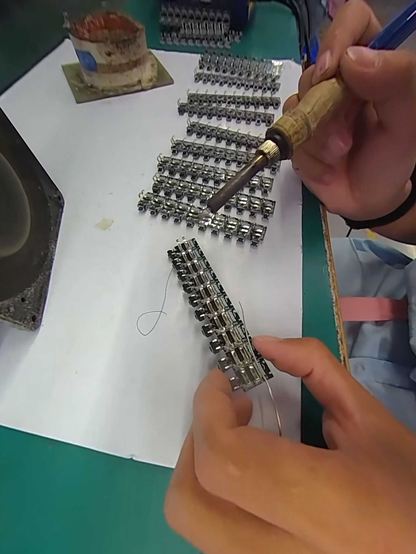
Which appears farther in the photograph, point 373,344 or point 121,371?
point 373,344

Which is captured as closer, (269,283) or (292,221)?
(269,283)

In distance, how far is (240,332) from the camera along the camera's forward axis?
0.445 feet

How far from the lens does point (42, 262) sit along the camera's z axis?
0.17 meters

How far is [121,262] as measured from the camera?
177 millimetres

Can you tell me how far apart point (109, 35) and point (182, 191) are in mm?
269

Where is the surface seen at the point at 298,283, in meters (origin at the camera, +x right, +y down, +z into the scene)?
(0.066, 0.005, 0.170)

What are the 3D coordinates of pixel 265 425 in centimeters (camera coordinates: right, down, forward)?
(3.3, 8.6, 13.4)

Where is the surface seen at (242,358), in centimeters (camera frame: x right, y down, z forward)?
(1.9, 4.5, 12.8)

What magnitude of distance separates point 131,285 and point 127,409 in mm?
79

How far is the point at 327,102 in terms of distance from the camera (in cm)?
12.9

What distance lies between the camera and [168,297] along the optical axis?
0.16 meters

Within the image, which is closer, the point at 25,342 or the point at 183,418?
the point at 183,418

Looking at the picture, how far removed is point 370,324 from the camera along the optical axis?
27.9 cm

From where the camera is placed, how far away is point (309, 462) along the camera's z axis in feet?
0.24

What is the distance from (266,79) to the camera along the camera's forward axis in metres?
0.29

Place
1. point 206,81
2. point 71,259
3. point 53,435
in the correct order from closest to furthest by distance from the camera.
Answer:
point 53,435
point 71,259
point 206,81

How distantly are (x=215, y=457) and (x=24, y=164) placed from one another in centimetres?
21.2

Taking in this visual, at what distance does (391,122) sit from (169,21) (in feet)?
1.35

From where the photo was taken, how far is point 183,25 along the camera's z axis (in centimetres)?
33.8

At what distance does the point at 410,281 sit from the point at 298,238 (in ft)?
0.47

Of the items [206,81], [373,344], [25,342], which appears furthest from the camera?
[206,81]

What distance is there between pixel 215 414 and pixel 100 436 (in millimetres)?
77
